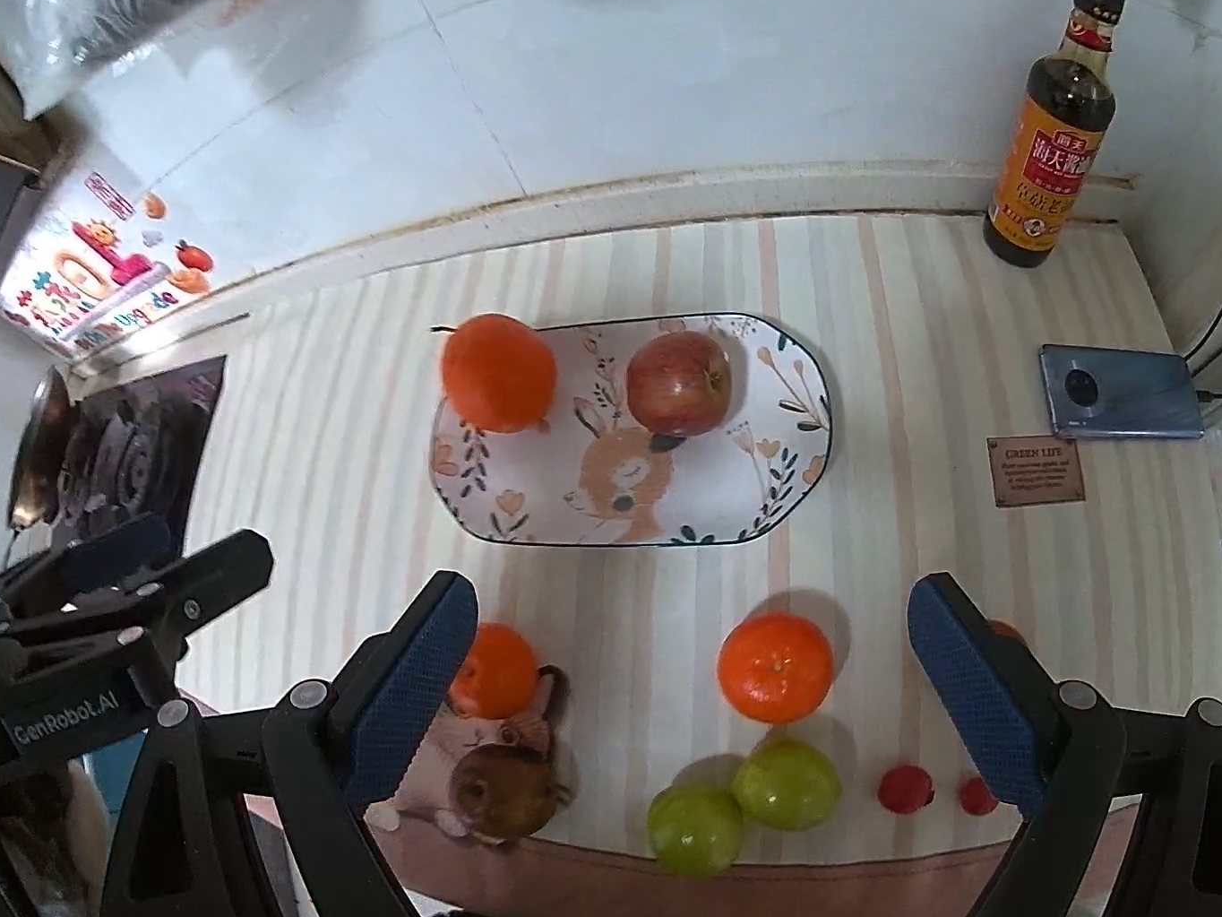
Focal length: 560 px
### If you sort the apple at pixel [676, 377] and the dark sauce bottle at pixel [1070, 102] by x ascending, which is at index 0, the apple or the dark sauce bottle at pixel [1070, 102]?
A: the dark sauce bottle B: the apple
B

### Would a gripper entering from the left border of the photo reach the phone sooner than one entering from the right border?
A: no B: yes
A

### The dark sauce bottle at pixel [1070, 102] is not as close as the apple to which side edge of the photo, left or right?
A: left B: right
A

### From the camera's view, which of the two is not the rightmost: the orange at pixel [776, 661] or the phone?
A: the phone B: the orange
B

